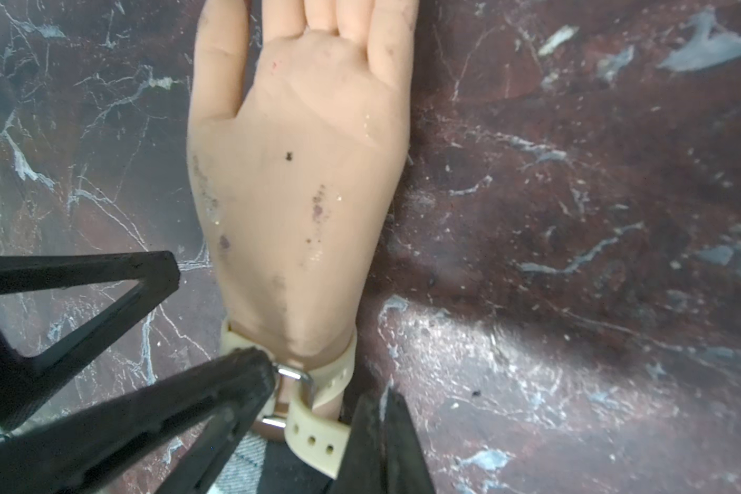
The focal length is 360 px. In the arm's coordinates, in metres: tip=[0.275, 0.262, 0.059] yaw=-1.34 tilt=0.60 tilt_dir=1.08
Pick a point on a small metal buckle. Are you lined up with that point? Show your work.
Small metal buckle: pixel (291, 374)
Spot straight below the gripper: (438, 339)
Offset right in the picture ~ -0.034 m
Offset up in the picture ~ 0.000 m
Picture right, in the arm's axes = (cos(yaw), sin(yaw)) = (cos(-1.34), sin(-1.34)) = (0.229, -0.973)
Picture up, in the arm's axes = (-sin(yaw), cos(yaw)) = (0.973, 0.229)
Move = offset right * picture right + offset up * picture up = -0.034 * (0.229, -0.973) + 0.000 * (0.973, 0.229) = (-0.008, 0.033) m
New position = tip + move = (0.275, 0.262) + (-0.008, 0.033) = (0.267, 0.295) m
Distance to move = sqrt((-0.008)**2 + 0.033**2) = 0.034 m
Lined up (within 0.02 m)? 0.034 >= 0.02, so no
